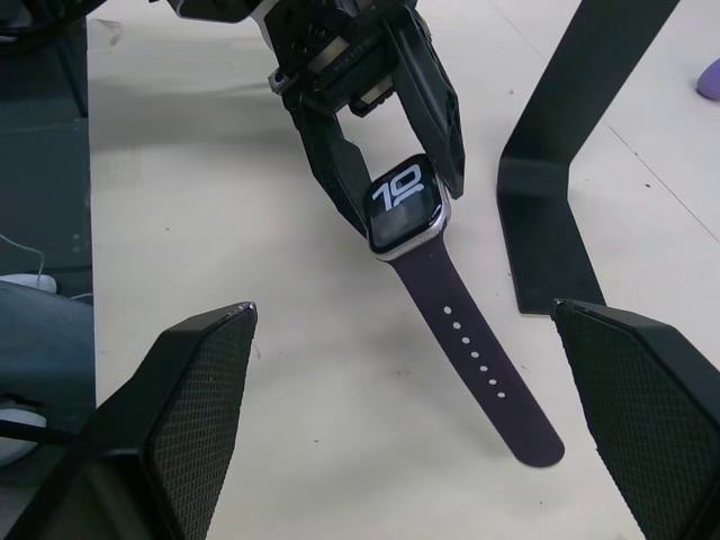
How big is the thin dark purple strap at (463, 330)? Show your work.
True size ~ 9.2 cm
Endpoints: (416, 250), (542, 465)
Size in the image = sqrt((542 - 416)**2 + (465 - 250)**2) = 249 px
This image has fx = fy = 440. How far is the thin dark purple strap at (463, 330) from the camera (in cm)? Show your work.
Distance from the camera = focal length * true size / size in the image = 440 * 9.2 / 249 = 16.3 cm
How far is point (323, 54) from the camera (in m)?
0.184
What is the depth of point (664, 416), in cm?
6.6
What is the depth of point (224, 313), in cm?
8.9
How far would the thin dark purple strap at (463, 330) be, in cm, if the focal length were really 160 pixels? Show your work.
Distance from the camera = focal length * true size / size in the image = 160 * 9.2 / 249 = 5.9 cm
